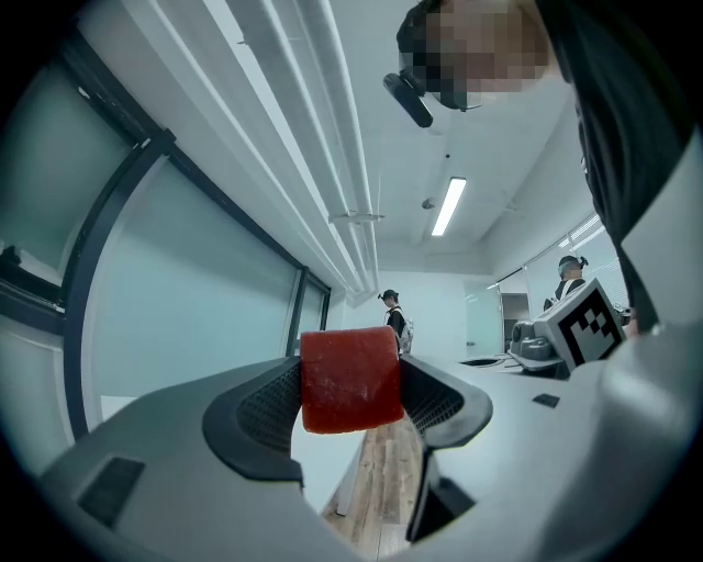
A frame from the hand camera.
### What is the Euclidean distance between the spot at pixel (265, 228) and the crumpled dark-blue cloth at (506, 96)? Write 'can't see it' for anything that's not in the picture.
can't see it

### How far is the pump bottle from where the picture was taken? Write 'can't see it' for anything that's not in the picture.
can't see it

